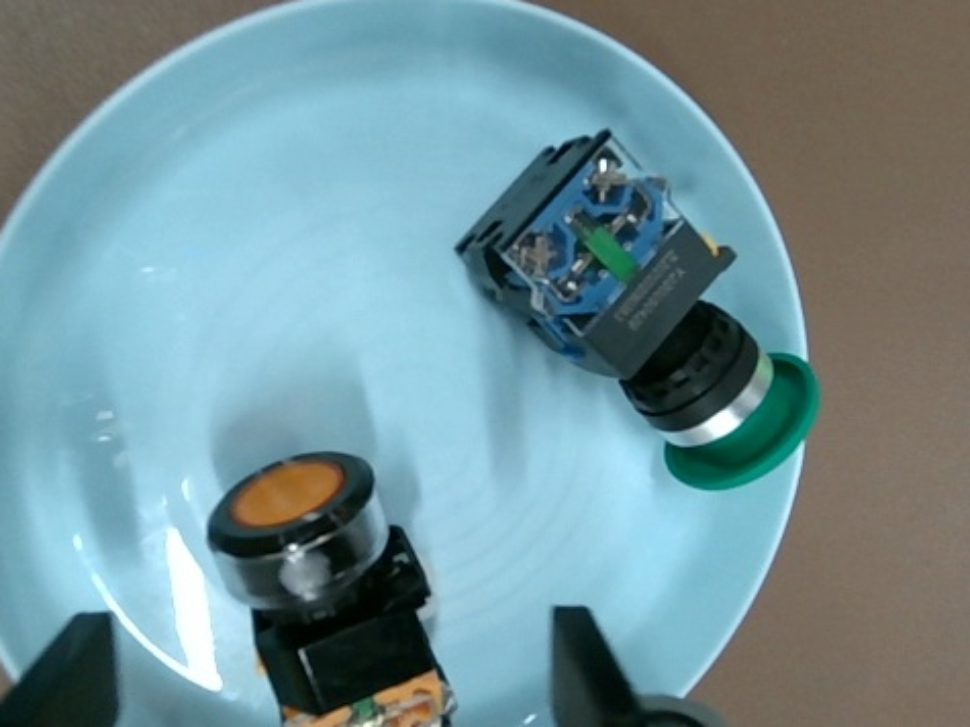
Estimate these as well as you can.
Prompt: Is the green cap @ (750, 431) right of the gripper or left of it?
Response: Right

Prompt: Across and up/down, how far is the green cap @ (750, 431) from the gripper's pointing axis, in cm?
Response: 8.9 centimetres to the right and 4.0 centimetres up

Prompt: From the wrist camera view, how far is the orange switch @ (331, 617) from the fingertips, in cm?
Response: About 0.8 centimetres

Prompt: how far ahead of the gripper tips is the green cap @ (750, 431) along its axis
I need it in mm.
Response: About 11 millimetres

